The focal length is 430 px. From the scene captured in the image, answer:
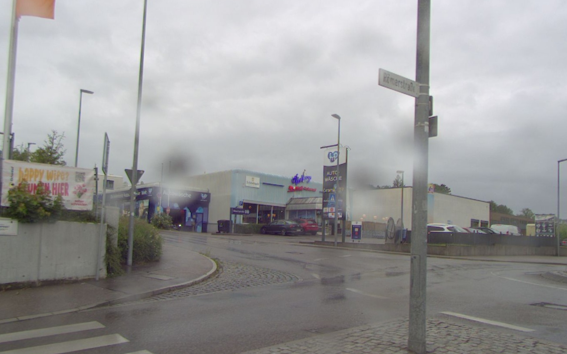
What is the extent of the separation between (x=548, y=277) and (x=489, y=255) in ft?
45.2

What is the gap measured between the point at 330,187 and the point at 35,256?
76.2ft

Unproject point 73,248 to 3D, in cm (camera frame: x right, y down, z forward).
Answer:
(-484, 158, 934)

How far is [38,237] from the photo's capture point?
29.0ft

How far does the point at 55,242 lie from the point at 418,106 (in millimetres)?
8173

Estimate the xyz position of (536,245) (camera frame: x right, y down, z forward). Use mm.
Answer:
(21742, 5784, 39511)

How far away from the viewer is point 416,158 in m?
4.42

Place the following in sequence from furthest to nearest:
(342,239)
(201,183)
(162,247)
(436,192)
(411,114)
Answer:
(436,192)
(201,183)
(342,239)
(162,247)
(411,114)

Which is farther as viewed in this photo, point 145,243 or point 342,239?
point 342,239

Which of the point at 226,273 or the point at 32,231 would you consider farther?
the point at 226,273

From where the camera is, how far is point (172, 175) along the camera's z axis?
52.2 m

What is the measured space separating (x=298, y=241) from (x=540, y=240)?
26.0 m

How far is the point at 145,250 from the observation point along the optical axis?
41.2ft

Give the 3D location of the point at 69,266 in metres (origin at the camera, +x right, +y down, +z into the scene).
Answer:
(-4.87, 1.95, 9.20)

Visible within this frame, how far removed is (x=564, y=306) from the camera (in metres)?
8.41

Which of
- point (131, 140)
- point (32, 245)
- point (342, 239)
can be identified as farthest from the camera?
point (342, 239)

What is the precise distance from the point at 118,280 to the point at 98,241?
1.13 meters

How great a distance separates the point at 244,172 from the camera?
43.4 metres

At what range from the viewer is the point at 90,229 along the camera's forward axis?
9.63 metres

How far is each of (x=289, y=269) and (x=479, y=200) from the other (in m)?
64.4

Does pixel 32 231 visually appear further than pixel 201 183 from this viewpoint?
No

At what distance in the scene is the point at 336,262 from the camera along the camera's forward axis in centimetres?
1618

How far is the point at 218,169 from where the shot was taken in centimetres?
4499
